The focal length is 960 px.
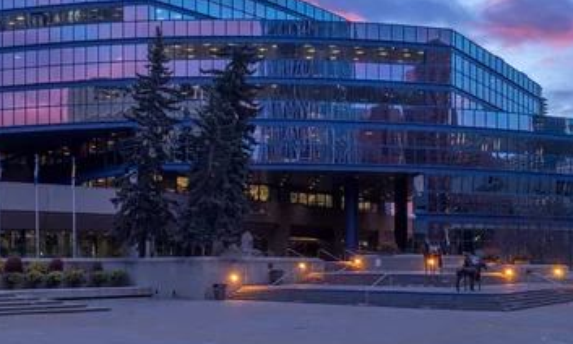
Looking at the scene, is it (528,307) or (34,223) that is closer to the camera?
(528,307)

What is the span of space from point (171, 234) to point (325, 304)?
48.4ft

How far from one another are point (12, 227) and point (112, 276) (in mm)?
27692

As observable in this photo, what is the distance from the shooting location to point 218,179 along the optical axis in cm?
5205

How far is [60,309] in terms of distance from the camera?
35.0 meters

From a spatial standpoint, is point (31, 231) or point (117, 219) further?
point (31, 231)

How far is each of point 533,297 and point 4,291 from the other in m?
22.9

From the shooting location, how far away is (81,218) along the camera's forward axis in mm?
75325

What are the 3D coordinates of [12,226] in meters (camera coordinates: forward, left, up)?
(72.09, 20.70, -4.11)

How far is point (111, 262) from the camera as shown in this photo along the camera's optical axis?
49.4 metres

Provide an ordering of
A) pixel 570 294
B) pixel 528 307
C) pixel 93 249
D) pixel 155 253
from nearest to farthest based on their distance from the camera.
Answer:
1. pixel 528 307
2. pixel 570 294
3. pixel 155 253
4. pixel 93 249

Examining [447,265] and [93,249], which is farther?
[93,249]

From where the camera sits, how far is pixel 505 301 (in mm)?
38397

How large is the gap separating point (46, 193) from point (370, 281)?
3300 centimetres

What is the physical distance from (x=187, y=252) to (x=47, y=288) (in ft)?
57.4

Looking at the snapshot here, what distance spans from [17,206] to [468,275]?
1632 inches

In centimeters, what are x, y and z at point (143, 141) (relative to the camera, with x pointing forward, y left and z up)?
(5369, 803, 169)

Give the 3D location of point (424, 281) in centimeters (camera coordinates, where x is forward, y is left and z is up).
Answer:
(4936, -702, -557)

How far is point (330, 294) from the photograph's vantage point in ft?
141

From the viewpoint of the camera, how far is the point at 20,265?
44.8 metres

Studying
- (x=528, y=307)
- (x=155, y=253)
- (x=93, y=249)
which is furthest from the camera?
(x=93, y=249)

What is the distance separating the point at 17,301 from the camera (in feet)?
117

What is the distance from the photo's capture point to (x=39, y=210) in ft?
239
